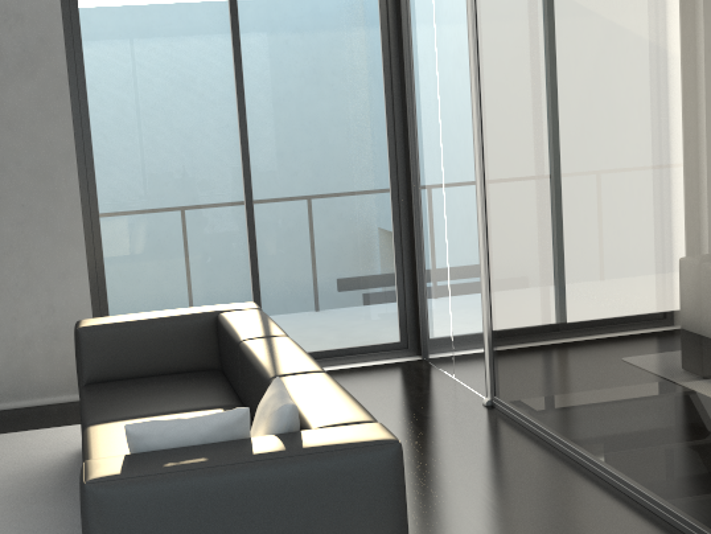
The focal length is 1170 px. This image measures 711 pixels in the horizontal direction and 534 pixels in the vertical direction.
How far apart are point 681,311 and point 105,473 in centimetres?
210

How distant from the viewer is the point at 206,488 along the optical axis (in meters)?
3.24

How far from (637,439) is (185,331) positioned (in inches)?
88.8

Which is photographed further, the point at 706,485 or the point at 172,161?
the point at 172,161

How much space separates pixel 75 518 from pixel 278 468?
6.08ft

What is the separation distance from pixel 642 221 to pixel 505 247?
1.46 m

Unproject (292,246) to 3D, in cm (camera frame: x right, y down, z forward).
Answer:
(-39, -13, 725)

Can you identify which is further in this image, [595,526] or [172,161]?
[172,161]

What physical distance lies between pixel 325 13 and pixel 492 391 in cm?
256

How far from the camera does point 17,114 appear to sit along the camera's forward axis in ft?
21.8

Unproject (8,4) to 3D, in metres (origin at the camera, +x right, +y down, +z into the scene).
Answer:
(-1.95, -1.47, 6.57)

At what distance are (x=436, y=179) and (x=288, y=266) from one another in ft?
3.68

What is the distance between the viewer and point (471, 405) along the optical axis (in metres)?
6.23

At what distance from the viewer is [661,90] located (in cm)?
414

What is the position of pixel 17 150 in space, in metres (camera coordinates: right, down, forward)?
(-1.93, -0.67, 6.67)

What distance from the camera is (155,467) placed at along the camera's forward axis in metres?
3.25

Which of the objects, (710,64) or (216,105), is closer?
(710,64)

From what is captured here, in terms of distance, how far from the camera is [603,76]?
457 centimetres

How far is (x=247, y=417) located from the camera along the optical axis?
11.5ft

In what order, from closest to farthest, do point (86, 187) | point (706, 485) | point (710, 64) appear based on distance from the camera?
point (710, 64) → point (706, 485) → point (86, 187)

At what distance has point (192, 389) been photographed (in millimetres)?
5303

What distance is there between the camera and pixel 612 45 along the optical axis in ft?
14.6

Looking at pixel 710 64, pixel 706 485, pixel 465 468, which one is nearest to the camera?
pixel 710 64
